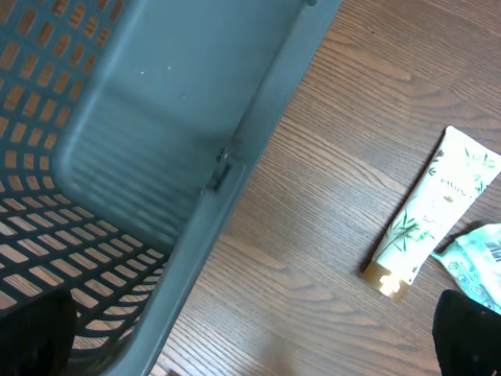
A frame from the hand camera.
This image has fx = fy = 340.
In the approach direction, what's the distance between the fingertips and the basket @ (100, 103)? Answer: 39.6 cm
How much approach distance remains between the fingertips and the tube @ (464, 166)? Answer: 29.2 cm
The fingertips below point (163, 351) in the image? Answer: no
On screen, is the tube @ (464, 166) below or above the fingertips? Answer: above
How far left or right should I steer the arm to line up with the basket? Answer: 20.6 cm to the left
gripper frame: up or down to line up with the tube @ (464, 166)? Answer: down
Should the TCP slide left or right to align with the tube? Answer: right
